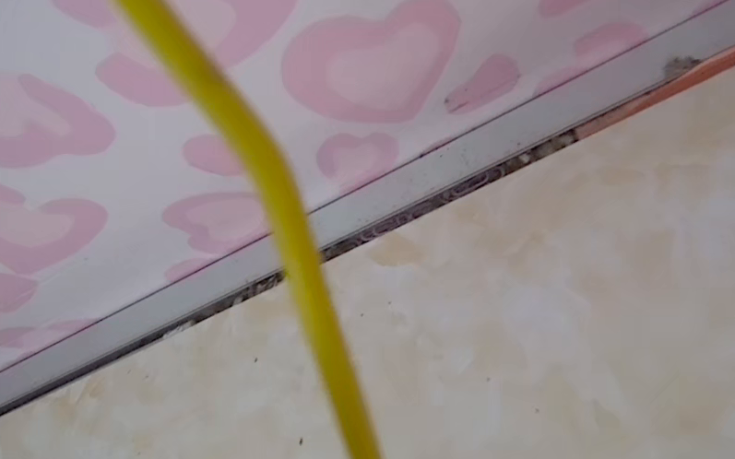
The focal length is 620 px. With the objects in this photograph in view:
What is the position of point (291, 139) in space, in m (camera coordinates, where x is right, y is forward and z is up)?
(-0.033, 0.283, 0.038)

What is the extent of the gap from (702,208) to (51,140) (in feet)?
0.832

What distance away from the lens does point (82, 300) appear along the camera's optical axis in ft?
1.218

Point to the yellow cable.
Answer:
[295, 242]

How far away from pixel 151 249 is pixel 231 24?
0.157 meters

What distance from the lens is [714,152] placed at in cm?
23.3

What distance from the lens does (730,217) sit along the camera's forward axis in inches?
8.82

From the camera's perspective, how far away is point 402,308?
11.00 inches

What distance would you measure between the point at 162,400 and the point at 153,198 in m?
0.102

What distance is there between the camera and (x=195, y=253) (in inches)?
13.88

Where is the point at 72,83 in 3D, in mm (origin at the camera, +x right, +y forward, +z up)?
(-103, 227, 48)

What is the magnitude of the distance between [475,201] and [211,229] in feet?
0.470

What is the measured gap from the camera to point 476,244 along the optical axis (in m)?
0.270

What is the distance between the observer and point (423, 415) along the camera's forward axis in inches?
10.30

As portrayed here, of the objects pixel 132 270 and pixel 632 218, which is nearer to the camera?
pixel 632 218

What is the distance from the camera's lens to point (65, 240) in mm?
312

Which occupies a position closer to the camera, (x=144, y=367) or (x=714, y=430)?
(x=714, y=430)
